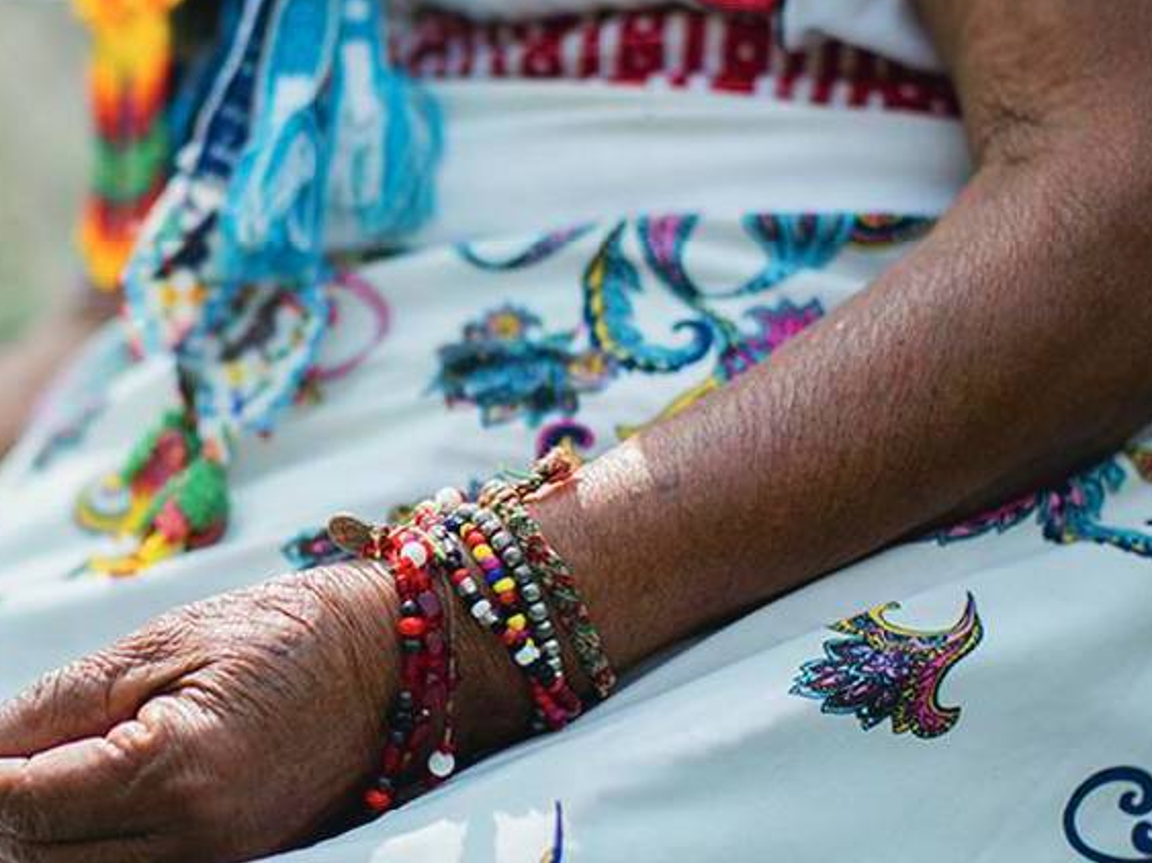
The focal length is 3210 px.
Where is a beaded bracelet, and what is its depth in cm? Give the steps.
Position in the image: (414, 671)
Edge pixels: (412, 526), (416, 788)
Span in the image = sqrt((416 - 412)^2 + (788 - 526)^2) = 262 px
Physical span: about 6.5 cm
Depth = focal length * physical span / span in the image = 3210 * 6.5 / 262 = 79.6 cm
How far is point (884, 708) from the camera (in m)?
0.792
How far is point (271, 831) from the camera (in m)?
0.788
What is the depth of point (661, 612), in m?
0.809
